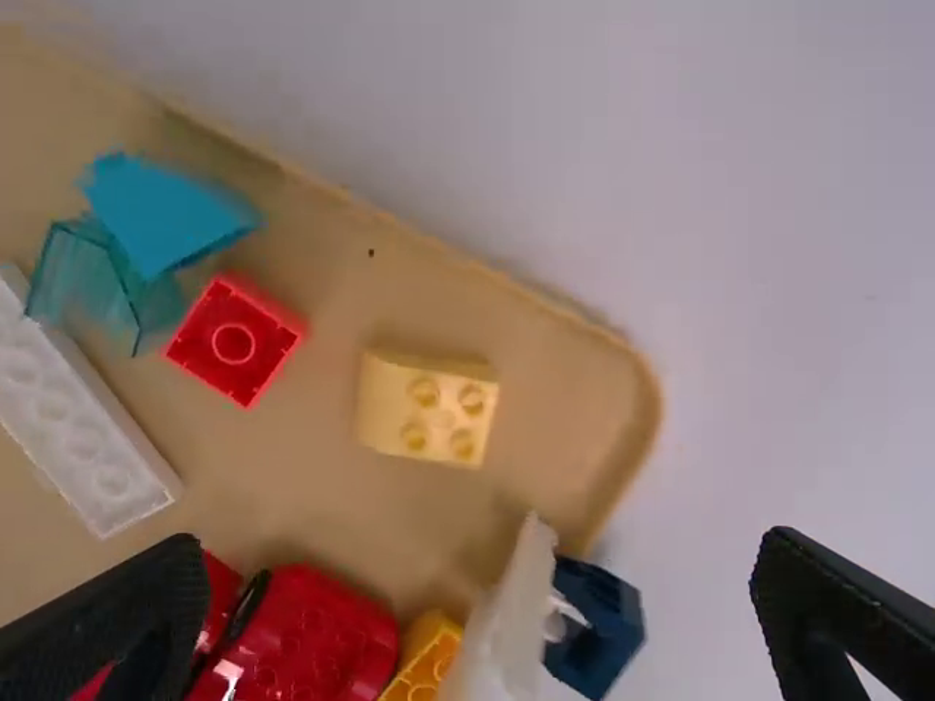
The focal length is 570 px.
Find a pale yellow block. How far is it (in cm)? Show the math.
Pixel: (427, 411)
Edges: (358, 396), (492, 418)
Span in pixels = sqrt((492 - 358)^2 + (418 - 396)^2) = 136 px
Physical span: about 4.7 cm
Depth = focal length * physical span / span in pixels = 570 * 4.7 / 136 = 19.7 cm
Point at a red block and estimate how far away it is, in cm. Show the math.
Pixel: (237, 341)
Edges: (191, 310), (278, 369)
Span in pixels = sqrt((278 - 191)^2 + (369 - 310)^2) = 105 px
Physical span: about 3.2 cm
Depth = focal length * physical span / span in pixels = 570 * 3.2 / 105 = 17.4 cm
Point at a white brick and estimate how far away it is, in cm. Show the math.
Pixel: (81, 424)
Edges: (13, 440), (97, 376)
Span in pixels = sqrt((97 - 13)^2 + (440 - 376)^2) = 106 px
Physical span: about 3.7 cm
Depth = focal length * physical span / span in pixels = 570 * 3.7 / 106 = 19.9 cm
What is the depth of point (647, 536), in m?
0.24
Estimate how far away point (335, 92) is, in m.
0.19
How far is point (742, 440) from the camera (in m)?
0.23
